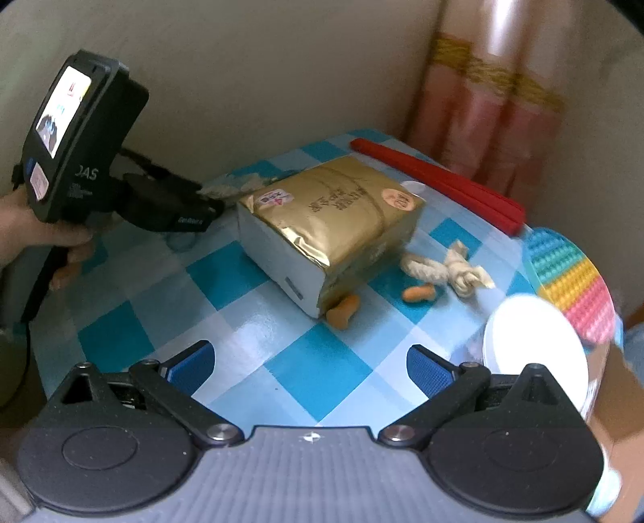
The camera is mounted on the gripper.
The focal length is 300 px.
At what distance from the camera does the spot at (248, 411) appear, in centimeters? approx. 17.1 cm
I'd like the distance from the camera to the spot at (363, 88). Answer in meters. approx. 0.398 m
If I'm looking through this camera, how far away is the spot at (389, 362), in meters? approx. 0.205 m
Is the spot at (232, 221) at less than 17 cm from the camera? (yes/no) no
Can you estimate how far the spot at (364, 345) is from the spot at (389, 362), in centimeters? approx. 2.2 cm
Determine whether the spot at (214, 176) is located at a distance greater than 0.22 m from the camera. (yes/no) yes
